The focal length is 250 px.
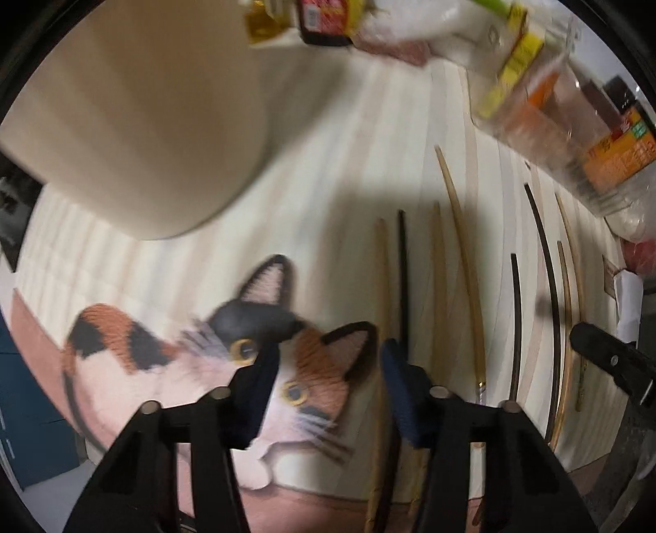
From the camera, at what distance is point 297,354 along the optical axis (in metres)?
0.142

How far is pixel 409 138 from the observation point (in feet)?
0.573

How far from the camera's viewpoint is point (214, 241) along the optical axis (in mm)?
151

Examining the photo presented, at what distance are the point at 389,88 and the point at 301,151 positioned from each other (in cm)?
11.6

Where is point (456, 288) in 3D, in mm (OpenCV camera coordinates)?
(83, 8, 156)

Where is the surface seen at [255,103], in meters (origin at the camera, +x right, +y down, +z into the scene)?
(-0.050, -0.108, 0.125)

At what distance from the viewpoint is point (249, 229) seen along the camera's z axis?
0.506 ft

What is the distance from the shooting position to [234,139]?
0.124 metres

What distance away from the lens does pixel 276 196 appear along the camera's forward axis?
159 mm

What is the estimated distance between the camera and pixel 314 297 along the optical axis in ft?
0.490

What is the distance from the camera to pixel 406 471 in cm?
13.2

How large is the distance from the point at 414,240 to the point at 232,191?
0.125 m

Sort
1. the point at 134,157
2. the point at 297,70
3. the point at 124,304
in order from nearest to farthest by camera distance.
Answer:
the point at 134,157 → the point at 124,304 → the point at 297,70

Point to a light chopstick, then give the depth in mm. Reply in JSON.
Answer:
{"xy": [383, 295], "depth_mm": 152}

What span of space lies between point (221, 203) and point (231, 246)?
0.097ft

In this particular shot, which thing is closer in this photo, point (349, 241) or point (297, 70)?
point (349, 241)

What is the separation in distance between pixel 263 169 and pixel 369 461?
21.5 cm

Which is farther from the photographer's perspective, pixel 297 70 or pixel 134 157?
pixel 297 70
